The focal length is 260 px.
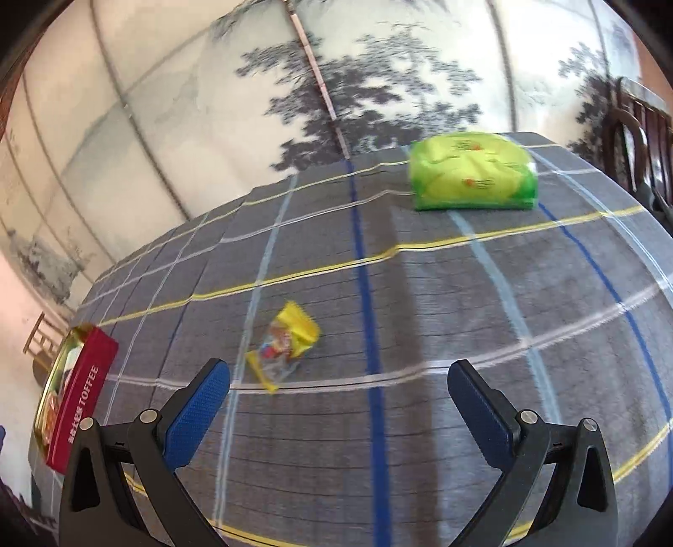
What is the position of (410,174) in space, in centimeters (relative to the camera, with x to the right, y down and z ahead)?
(7.2, -11.0, 23.5)

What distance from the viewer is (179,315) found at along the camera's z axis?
0.266 m

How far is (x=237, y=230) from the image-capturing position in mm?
366

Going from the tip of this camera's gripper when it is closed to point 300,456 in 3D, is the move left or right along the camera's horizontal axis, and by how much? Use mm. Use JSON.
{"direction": "left", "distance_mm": 23}

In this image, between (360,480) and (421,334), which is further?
(421,334)

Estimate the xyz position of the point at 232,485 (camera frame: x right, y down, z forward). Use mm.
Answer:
(-69, 131, 120)

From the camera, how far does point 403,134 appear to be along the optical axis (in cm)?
53.0

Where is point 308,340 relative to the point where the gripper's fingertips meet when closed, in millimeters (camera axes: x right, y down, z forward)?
(-21, 0, 38)

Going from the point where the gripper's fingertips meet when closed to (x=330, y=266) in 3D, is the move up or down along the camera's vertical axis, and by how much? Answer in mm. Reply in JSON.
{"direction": "up", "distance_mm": 54}

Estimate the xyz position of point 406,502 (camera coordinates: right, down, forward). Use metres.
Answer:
(0.035, 0.110, 0.093)

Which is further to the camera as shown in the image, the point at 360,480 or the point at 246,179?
the point at 246,179

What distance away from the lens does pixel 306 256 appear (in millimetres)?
261

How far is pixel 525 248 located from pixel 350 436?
20.0cm

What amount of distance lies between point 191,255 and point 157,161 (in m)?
0.431

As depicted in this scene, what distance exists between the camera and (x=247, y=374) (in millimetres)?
182

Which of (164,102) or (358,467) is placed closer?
(358,467)

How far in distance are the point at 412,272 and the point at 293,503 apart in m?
0.180

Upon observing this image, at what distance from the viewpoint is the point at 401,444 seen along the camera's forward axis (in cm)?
11.7

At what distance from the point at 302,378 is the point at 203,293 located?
18.3 centimetres

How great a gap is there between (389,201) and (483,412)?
250 mm

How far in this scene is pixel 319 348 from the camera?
180 mm

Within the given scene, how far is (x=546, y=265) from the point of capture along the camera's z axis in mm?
159

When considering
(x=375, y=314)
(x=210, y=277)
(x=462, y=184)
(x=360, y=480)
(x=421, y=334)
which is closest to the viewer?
(x=360, y=480)

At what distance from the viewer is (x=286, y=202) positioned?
0.378m

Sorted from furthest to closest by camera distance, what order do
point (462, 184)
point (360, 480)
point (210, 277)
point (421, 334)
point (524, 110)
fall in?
point (524, 110), point (210, 277), point (462, 184), point (421, 334), point (360, 480)

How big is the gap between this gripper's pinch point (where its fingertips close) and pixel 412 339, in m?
0.053

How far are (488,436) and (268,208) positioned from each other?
397 millimetres
